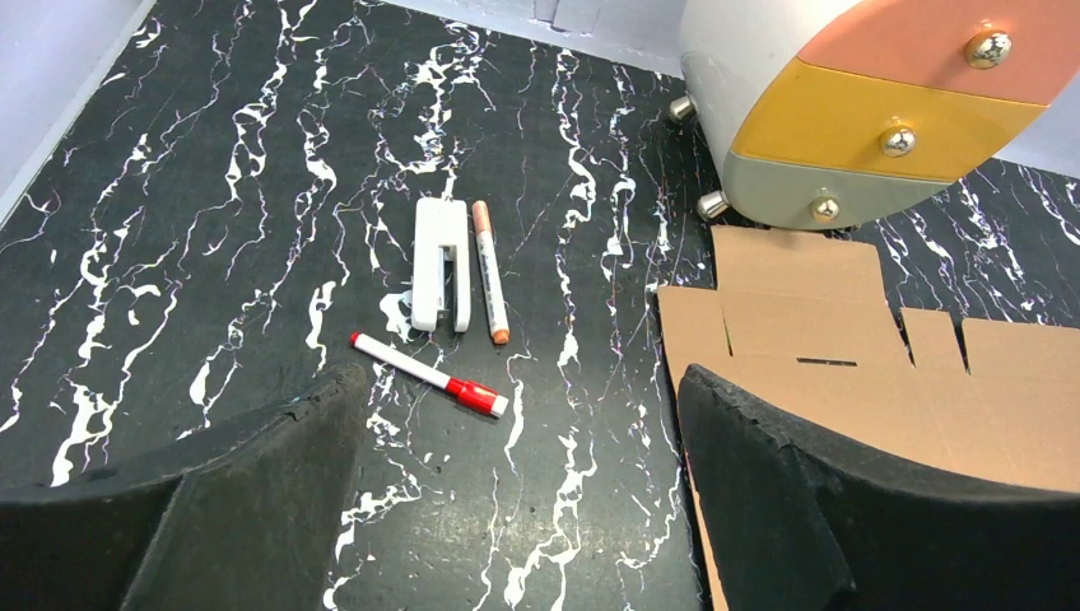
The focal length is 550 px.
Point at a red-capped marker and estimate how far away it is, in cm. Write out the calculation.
Position in the image: (474, 395)
Edge pixels: (351, 340), (504, 409)
Size in pixels = sqrt((504 - 351)^2 + (409 - 340)^2) = 168 px
Physical size: about 11.1 cm
Distance = focal length * physical size / size in pixels = 550 * 11.1 / 168 = 36.3 cm
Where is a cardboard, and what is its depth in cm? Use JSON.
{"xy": [792, 330], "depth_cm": 46.4}
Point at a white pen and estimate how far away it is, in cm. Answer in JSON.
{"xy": [482, 222], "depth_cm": 43.3}
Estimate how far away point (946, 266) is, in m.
0.56
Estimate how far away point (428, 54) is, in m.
0.53
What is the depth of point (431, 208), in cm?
40.5
